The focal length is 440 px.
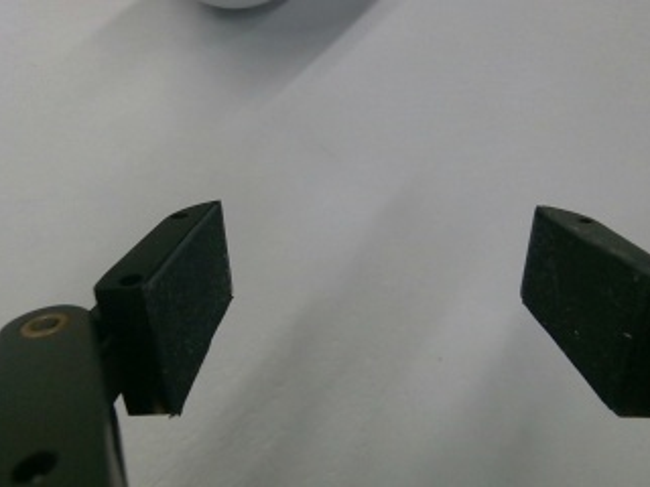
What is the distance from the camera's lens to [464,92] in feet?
0.618

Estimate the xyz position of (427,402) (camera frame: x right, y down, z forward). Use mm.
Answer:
(34, 53, 144)

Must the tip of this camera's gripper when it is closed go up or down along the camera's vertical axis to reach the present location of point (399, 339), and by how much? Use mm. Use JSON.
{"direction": "down", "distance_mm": 38}

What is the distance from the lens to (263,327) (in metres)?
0.156

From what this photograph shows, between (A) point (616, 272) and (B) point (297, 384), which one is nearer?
(A) point (616, 272)

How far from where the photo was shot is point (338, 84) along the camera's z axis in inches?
7.61

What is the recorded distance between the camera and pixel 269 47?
0.203m

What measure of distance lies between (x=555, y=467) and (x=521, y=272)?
6.5 cm

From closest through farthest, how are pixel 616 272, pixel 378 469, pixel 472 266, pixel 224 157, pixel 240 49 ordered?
pixel 616 272 → pixel 378 469 → pixel 472 266 → pixel 224 157 → pixel 240 49

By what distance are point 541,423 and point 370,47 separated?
167 millimetres

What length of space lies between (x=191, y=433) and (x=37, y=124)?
146mm

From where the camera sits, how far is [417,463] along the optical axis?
138mm

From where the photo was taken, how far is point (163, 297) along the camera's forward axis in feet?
0.258

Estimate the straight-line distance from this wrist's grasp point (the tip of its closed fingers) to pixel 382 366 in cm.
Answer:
6.3

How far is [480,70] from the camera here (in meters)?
0.191

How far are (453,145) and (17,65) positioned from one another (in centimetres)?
19.9

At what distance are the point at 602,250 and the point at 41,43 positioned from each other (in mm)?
244

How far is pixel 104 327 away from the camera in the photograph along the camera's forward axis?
0.076m

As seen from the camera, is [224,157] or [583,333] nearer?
[583,333]

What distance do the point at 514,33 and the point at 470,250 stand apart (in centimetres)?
10.9

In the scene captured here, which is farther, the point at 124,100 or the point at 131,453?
the point at 124,100

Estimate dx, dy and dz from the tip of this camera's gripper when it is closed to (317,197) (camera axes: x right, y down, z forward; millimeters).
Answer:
(-13, -13, 67)

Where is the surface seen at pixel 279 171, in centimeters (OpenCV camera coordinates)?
(-1.8, -2.9, 17.9)

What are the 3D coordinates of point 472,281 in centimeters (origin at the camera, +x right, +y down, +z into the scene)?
(5.4, 1.4, 15.8)

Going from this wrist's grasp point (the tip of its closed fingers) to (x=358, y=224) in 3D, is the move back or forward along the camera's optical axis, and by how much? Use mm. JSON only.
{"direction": "forward", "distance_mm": 62}

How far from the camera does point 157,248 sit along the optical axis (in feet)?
0.280

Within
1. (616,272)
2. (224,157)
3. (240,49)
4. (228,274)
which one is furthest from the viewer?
(240,49)
